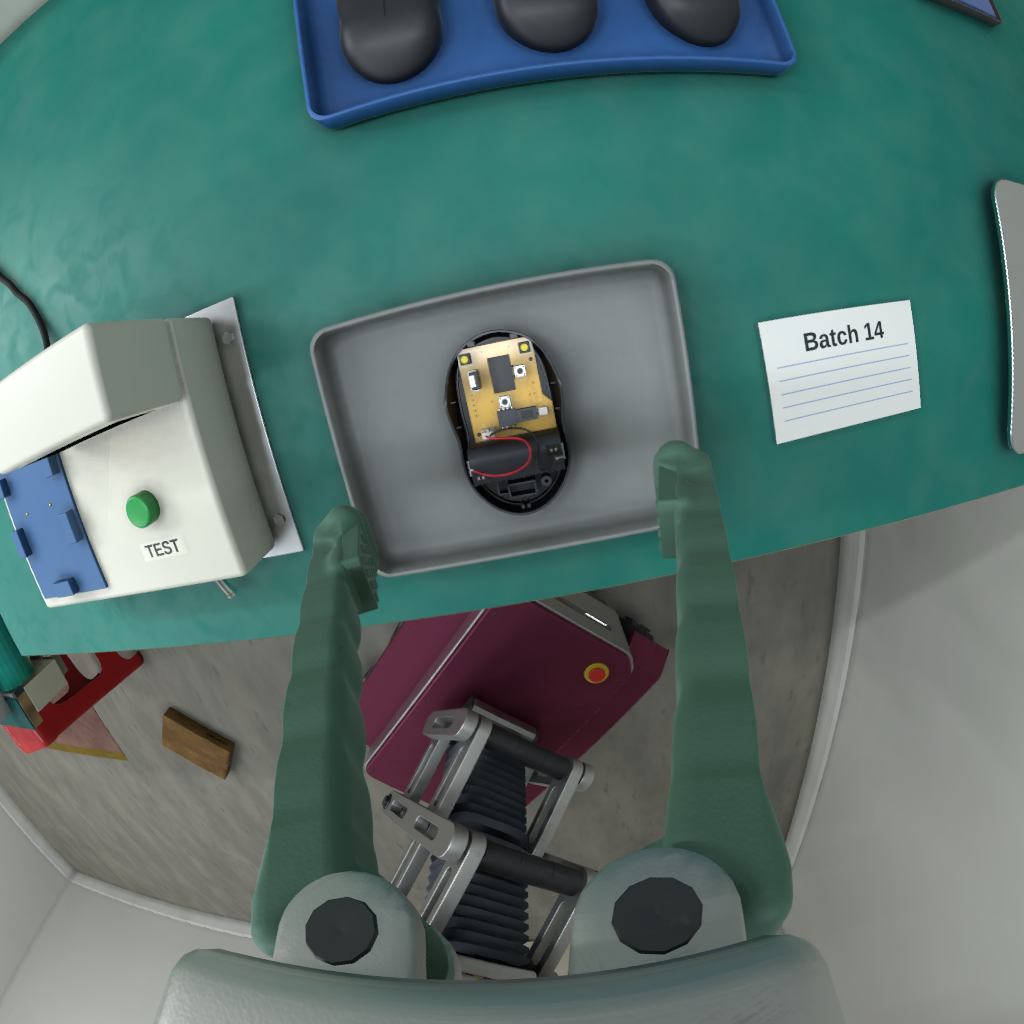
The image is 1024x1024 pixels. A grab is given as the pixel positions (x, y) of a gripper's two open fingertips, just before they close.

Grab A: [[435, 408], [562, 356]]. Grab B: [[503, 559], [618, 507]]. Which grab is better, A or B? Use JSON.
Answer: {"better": "A", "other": "misses"}

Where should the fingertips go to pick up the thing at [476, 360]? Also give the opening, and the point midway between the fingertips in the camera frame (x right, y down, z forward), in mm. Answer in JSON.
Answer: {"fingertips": [[435, 434], [582, 411]], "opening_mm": 84, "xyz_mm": [-2, -50, 285]}

